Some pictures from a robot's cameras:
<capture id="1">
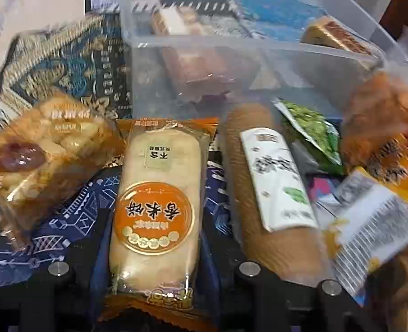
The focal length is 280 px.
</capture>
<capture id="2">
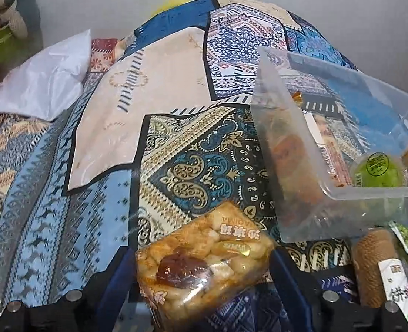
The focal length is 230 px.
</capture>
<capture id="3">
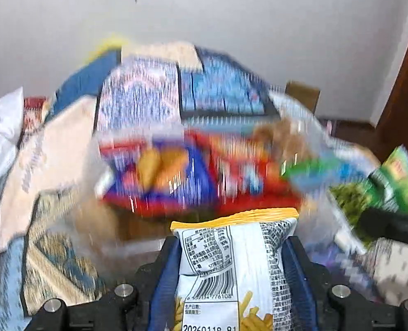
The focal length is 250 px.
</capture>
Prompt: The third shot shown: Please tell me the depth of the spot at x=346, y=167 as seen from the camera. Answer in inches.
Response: 14.8 inches

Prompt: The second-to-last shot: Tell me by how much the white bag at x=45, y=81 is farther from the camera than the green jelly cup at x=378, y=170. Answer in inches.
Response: 15.2 inches

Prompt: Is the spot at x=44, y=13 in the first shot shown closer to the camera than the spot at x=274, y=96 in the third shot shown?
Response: yep

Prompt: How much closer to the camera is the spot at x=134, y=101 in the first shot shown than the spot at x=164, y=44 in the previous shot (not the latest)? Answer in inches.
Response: 6.7 inches

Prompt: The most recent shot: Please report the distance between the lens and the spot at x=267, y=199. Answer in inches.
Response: 8.0 inches

